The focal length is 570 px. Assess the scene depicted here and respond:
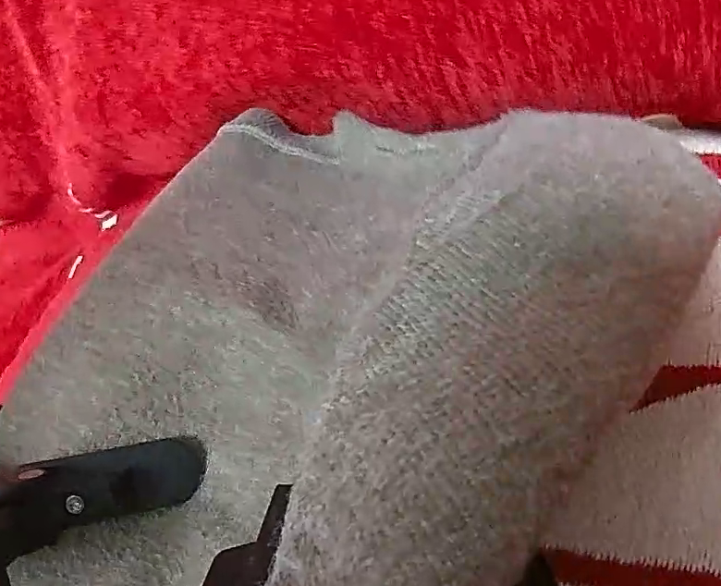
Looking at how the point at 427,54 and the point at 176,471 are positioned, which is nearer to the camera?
the point at 176,471

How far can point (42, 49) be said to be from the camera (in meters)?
0.326

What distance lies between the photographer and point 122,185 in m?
0.414

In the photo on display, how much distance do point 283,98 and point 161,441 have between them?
18.1cm

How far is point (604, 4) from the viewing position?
0.171 meters

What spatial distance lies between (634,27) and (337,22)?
0.119 m

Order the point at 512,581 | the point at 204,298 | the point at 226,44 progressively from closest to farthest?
1. the point at 512,581
2. the point at 204,298
3. the point at 226,44

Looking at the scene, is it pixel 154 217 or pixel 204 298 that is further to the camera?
pixel 154 217

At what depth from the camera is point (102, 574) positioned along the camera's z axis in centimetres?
12.4

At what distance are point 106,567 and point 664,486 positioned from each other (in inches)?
6.03

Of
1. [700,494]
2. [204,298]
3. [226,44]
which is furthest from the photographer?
[226,44]

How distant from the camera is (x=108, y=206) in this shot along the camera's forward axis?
1.525ft

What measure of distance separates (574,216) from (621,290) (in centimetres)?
2.4

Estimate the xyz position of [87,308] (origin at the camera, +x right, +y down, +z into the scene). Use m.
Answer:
(-0.094, 0.003, 0.180)

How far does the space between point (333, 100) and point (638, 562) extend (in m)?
0.222

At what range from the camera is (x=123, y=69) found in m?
0.294

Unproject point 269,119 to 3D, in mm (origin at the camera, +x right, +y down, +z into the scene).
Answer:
(-44, -84, 263)

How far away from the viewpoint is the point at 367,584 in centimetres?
7.8

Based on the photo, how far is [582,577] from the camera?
0.129 m

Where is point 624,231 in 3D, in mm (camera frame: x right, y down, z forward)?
(60, -15, 121)

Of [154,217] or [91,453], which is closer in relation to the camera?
[91,453]

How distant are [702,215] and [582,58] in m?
0.097

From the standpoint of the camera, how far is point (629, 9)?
0.169 meters
